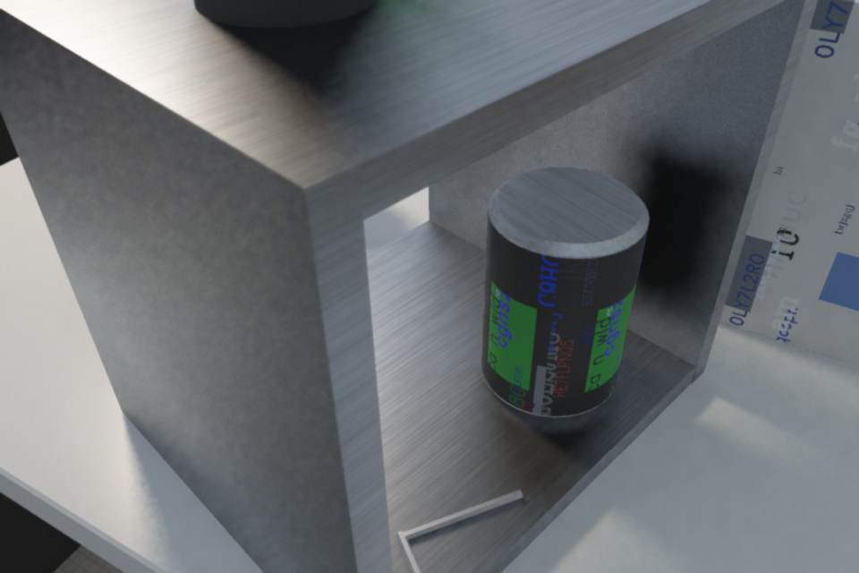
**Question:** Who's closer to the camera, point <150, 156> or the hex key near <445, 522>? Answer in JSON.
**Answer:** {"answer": "point <150, 156>"}

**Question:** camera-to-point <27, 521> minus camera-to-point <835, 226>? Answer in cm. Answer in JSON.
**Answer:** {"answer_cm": 58.7}

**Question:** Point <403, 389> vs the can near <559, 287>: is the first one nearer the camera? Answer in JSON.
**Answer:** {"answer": false}

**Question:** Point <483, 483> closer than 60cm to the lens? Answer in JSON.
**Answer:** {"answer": true}

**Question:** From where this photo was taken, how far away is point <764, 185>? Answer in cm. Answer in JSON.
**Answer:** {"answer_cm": 39.8}

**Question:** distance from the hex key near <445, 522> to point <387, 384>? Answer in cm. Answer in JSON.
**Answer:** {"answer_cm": 9.4}

